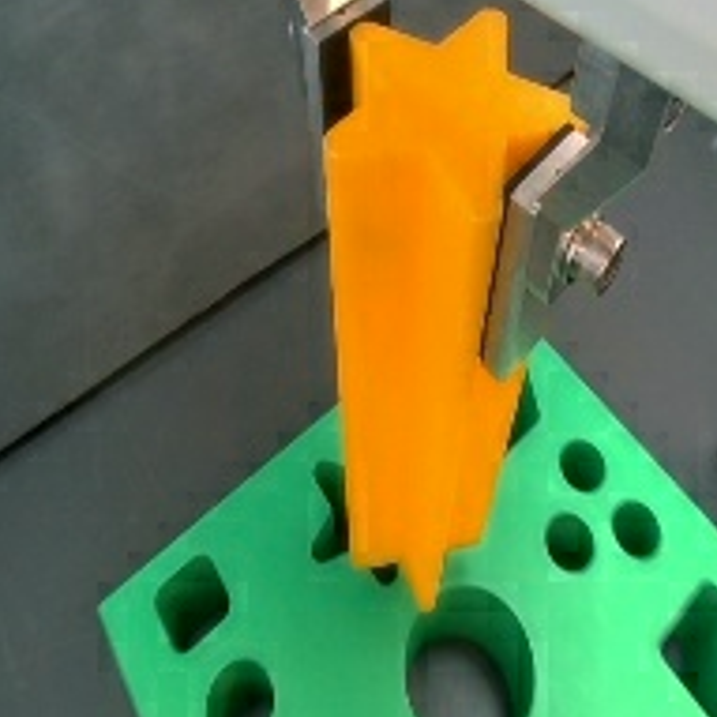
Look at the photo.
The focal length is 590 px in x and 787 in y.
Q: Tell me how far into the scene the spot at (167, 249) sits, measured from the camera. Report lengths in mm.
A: The camera is 370 millimetres from the spot at (167, 249).
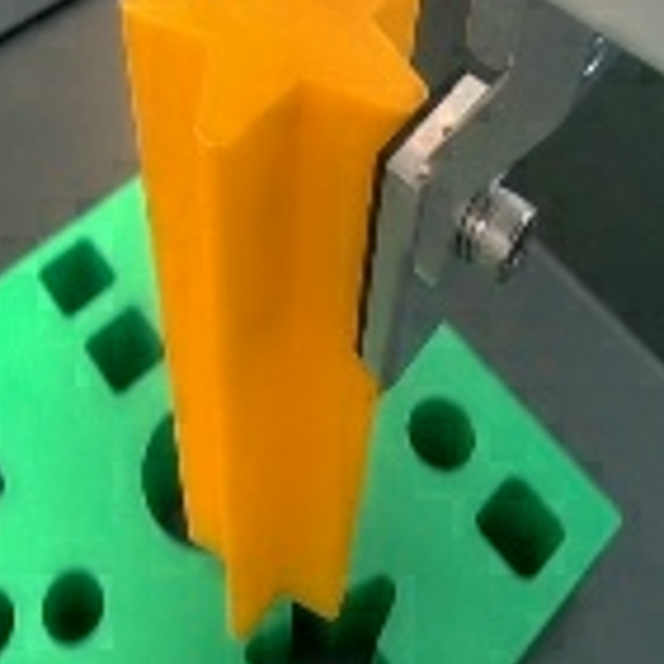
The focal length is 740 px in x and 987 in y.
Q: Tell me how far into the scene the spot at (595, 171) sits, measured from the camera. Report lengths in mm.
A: The camera is 375 millimetres from the spot at (595, 171).
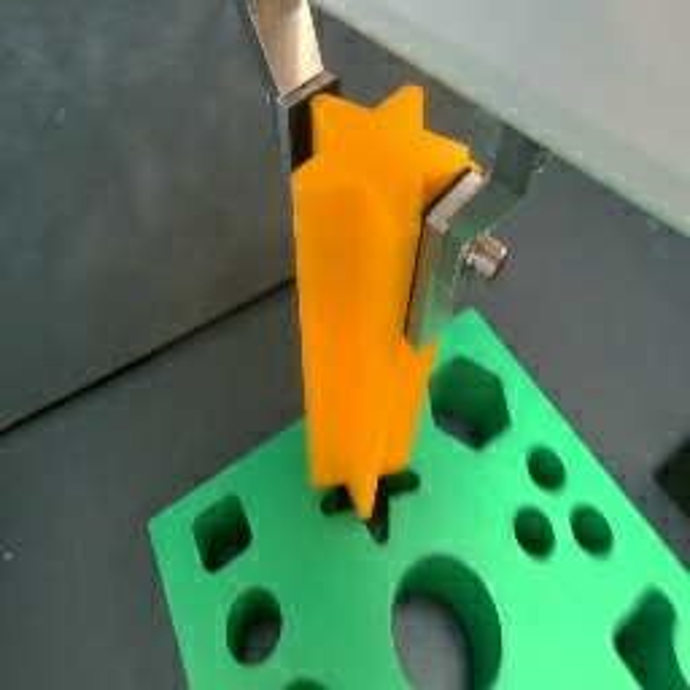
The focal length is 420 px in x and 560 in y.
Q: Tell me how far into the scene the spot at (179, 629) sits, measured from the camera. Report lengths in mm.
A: The camera is 197 millimetres from the spot at (179, 629).
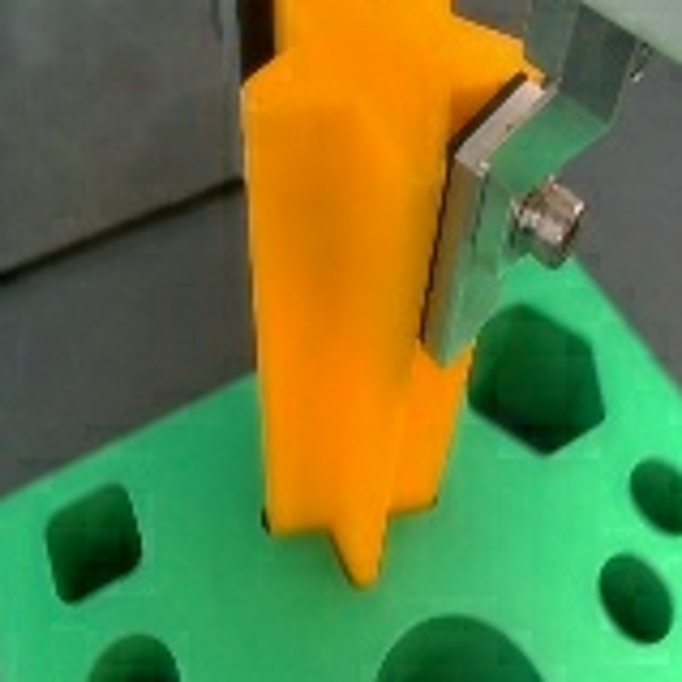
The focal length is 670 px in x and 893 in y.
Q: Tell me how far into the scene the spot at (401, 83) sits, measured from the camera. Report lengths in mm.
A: The camera is 118 millimetres from the spot at (401, 83).
